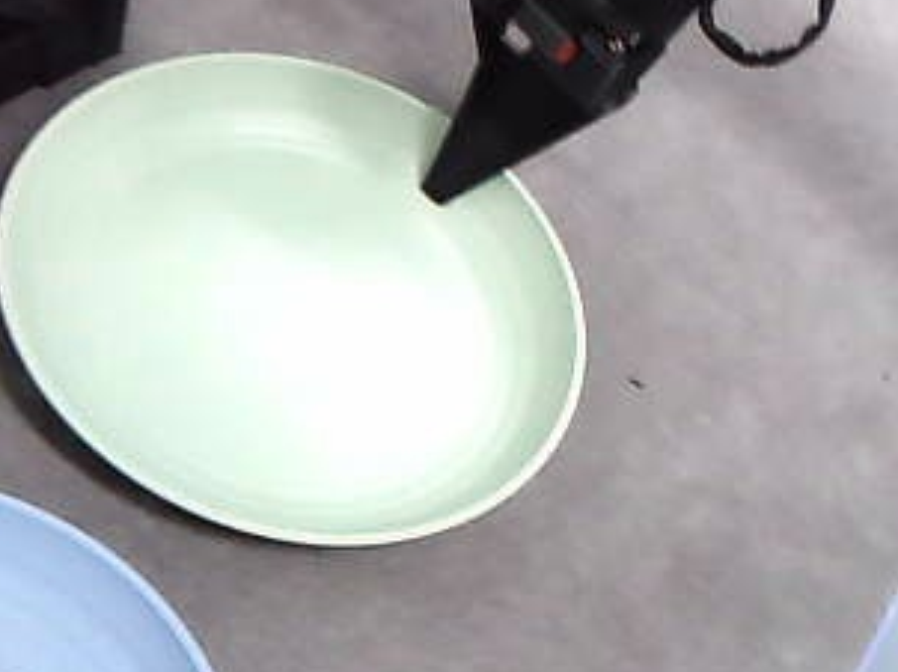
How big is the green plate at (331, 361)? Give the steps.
True size ≈ 20.2 cm
Edges: (0, 202), (576, 394)
Size in pixels = √((576 − 0)² + (394 − 202)²) = 607 px
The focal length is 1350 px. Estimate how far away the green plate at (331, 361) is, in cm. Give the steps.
Depth = focal length × true size / size in pixels = 1350 × 20.2 / 607 = 44.9 cm
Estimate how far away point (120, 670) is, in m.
0.368
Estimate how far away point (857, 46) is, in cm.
72.0
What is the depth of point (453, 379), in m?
0.487
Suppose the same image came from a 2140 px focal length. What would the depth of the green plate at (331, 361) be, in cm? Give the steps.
Depth = focal length × true size / size in pixels = 2140 × 20.2 / 607 = 71.2 cm
